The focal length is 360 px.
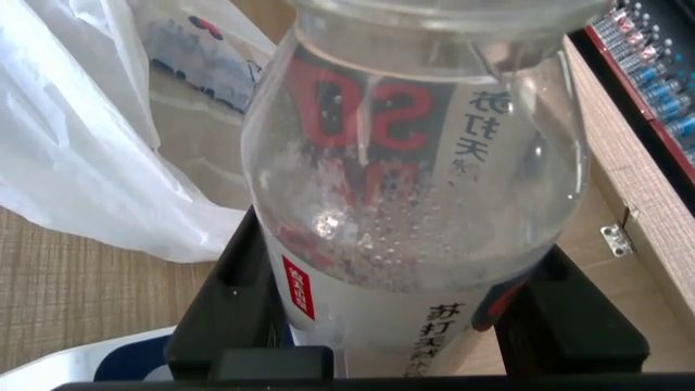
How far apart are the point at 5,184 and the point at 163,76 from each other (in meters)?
0.145

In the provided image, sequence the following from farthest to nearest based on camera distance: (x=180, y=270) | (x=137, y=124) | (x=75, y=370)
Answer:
(x=180, y=270)
(x=137, y=124)
(x=75, y=370)

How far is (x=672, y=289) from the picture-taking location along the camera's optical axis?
21.6 cm

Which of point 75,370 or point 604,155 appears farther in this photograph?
point 604,155

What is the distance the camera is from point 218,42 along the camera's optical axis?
0.273 meters

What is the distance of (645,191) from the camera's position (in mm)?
223

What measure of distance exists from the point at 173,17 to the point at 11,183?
0.160 metres

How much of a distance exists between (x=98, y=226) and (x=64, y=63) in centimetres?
7.2

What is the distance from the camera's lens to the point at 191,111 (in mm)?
267

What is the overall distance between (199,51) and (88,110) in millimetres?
144

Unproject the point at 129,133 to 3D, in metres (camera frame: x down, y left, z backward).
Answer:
(-0.027, 0.094, -0.151)

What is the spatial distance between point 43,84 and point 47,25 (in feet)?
0.078

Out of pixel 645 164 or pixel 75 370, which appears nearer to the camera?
pixel 75 370

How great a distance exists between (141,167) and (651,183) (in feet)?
0.964

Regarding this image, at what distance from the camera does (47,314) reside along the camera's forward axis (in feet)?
0.516

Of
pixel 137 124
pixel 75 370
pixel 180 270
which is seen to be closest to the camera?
pixel 75 370

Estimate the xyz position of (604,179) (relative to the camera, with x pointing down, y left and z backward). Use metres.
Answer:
(-0.010, -0.188, -0.250)

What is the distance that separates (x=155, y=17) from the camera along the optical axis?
0.794 feet

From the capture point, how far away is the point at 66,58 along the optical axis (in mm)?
141

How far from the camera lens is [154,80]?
9.98 inches

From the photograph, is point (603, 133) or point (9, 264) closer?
point (9, 264)

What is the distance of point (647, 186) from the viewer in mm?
222

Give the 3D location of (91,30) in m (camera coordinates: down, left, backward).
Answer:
(-0.073, 0.113, -0.154)
